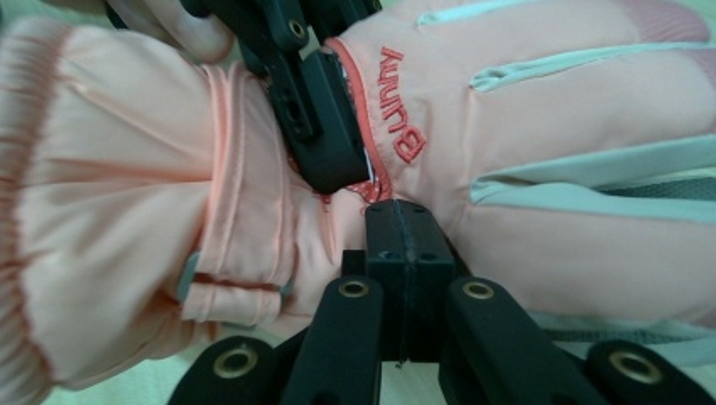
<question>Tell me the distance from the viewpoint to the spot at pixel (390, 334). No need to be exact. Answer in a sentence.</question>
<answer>It's roughly 78 millimeters from the lens.</answer>
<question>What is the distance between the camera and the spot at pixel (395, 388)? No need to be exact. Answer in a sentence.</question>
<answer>The spot at pixel (395, 388) sits about 102 millimeters away.</answer>
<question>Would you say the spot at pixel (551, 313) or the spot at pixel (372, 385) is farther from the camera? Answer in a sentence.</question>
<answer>The more distant is the spot at pixel (551, 313).</answer>
